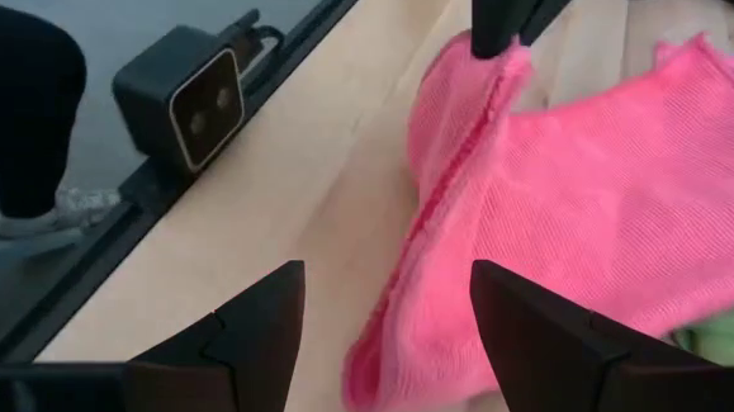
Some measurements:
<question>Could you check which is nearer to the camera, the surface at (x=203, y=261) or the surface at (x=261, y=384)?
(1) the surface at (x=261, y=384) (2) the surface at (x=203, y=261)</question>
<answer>(1) the surface at (x=261, y=384)</answer>
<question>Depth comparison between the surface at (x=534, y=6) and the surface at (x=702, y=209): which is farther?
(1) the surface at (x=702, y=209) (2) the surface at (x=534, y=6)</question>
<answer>(1) the surface at (x=702, y=209)</answer>
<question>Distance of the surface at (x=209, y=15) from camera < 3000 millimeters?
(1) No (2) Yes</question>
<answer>(2) Yes</answer>
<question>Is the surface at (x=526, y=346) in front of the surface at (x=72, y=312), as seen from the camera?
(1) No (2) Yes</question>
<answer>(2) Yes</answer>
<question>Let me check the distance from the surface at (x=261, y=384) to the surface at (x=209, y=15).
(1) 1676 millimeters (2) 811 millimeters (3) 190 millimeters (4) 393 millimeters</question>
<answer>(1) 1676 millimeters</answer>
